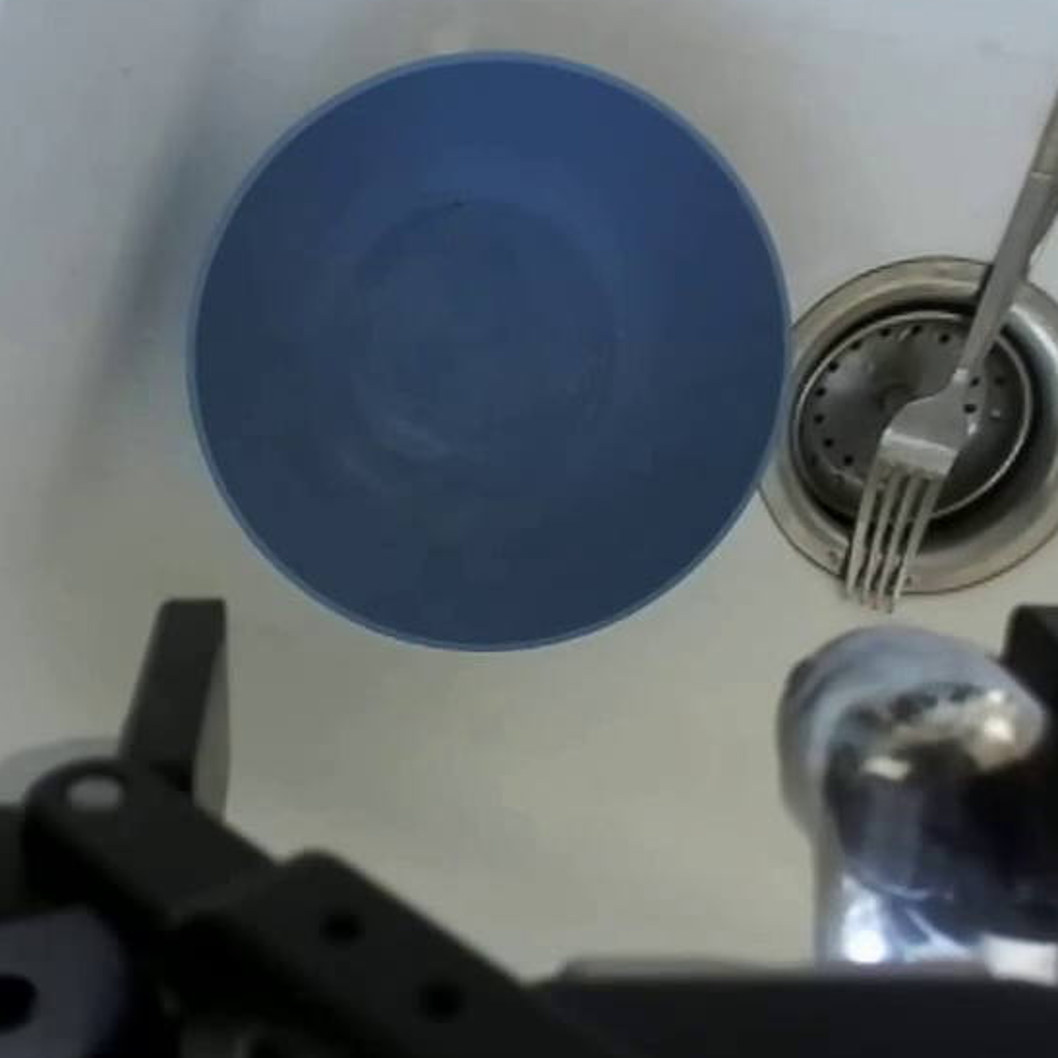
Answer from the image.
width of the blue bowl (centimeters):
17
3D distance between the fork at [1031, 200] and the blue bowl at [490, 347] (centimeters):
18
the blue bowl depth value (centimeters):
46
the fork range from camera (centimeters):
45
